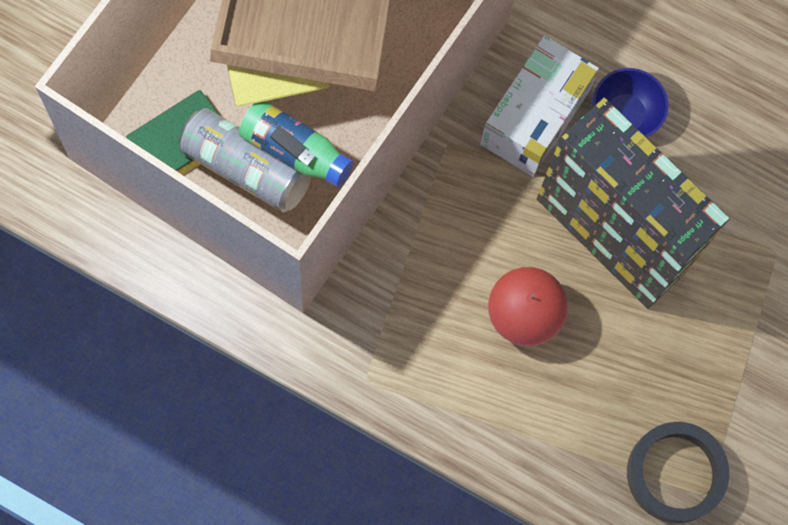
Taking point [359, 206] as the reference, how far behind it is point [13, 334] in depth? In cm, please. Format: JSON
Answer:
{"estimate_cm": 68}
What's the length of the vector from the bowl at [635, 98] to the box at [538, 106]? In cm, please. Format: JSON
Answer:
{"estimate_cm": 14}
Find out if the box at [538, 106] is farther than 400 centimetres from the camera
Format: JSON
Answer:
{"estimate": false}
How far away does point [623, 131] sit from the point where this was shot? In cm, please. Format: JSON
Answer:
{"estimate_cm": 163}
